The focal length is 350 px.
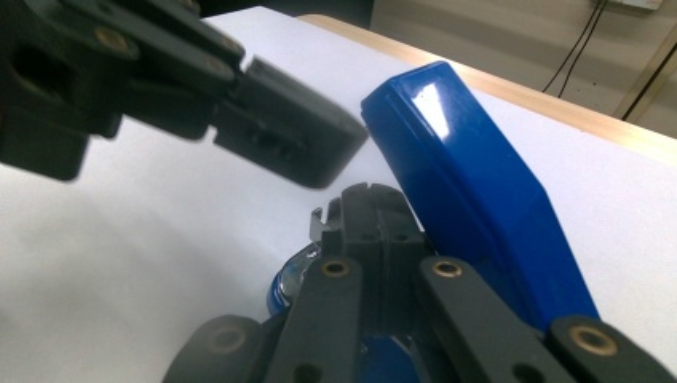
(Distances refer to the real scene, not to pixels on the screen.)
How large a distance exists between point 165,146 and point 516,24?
1.30 meters

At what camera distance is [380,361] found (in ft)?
0.34

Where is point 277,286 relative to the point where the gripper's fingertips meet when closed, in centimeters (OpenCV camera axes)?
(-3.2, 3.0, 2.1)

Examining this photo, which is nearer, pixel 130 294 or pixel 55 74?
pixel 55 74

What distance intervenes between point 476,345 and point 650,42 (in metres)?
1.39

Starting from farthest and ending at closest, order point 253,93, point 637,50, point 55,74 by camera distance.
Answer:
point 637,50
point 253,93
point 55,74

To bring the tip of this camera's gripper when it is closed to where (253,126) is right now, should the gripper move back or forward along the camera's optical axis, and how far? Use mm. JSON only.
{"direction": "back", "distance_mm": 21}

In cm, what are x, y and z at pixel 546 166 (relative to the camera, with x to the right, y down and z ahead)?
(13.8, -1.6, 22.7)

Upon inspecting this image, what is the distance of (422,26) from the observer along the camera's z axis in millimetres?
1347

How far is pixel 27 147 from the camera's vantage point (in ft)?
0.25

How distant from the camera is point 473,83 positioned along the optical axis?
363 millimetres

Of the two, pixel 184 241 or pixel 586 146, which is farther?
pixel 586 146

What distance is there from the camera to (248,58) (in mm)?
330

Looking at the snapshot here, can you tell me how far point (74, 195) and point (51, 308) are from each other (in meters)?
0.07

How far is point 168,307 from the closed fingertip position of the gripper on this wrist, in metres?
0.09

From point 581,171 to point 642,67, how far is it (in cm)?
117.5

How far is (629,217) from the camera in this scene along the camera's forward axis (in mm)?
195

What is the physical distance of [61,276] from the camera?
0.15 metres

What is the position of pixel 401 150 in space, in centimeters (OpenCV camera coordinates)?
(1.3, -0.8, 7.2)

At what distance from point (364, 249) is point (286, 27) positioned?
394 mm

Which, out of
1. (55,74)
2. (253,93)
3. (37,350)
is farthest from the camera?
(37,350)

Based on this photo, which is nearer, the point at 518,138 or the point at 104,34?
the point at 104,34

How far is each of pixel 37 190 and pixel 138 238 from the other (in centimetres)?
7.2

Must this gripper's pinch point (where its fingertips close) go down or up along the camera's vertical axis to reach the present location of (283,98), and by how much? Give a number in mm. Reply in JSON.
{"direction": "up", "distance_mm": 31}

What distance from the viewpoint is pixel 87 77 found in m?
0.06

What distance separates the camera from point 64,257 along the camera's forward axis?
15.3cm

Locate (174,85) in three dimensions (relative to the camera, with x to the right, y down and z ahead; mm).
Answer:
(-36, -24, 77)
